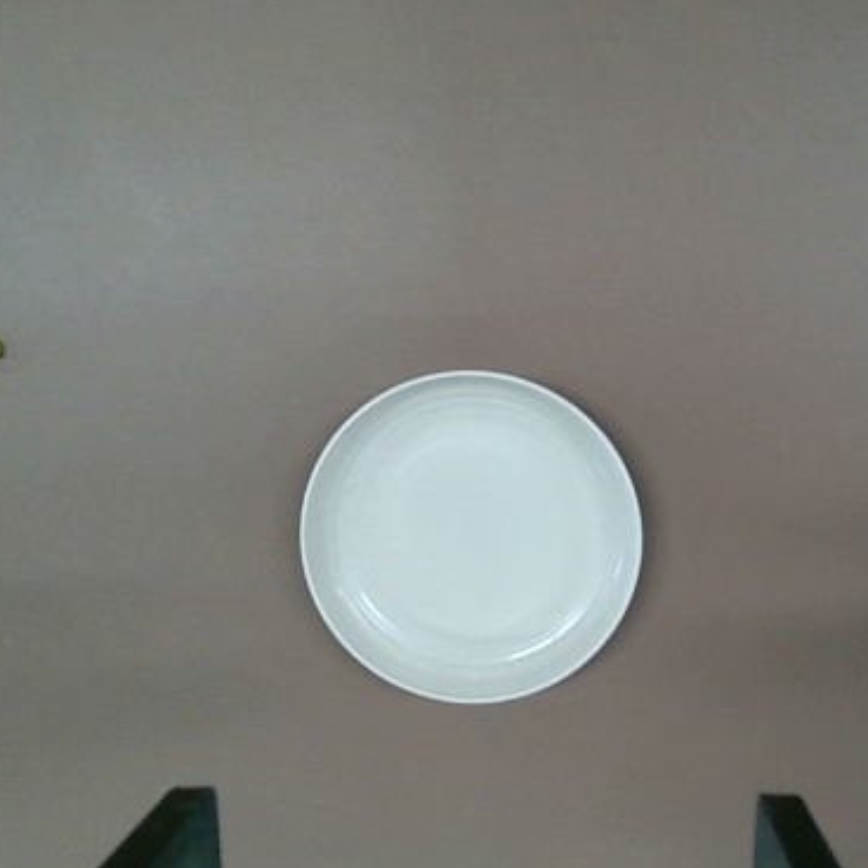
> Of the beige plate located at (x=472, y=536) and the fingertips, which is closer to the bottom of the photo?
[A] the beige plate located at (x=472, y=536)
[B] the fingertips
B
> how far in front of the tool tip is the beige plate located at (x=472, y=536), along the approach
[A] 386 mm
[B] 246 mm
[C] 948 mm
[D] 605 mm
A
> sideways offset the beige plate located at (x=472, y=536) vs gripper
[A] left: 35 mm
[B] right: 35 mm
A
